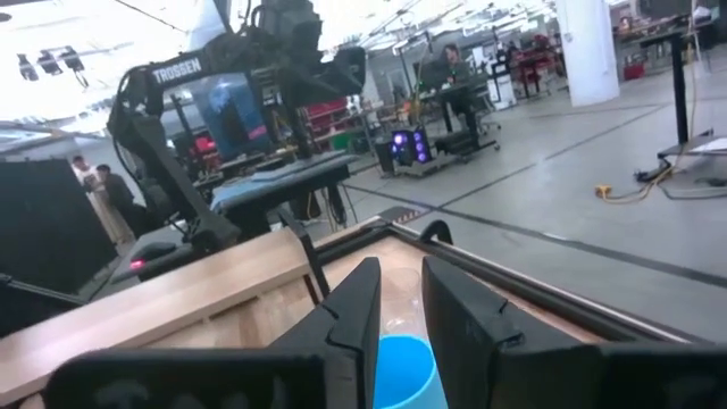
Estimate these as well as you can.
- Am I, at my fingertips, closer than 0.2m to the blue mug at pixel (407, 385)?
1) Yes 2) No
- 2
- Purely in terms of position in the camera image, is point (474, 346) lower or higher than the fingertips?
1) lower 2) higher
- 1
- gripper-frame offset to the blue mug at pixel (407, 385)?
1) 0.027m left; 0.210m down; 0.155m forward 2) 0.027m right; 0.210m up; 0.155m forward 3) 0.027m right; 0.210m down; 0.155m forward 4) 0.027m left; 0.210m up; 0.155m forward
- 3
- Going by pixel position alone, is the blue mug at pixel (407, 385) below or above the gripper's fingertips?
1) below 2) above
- 1
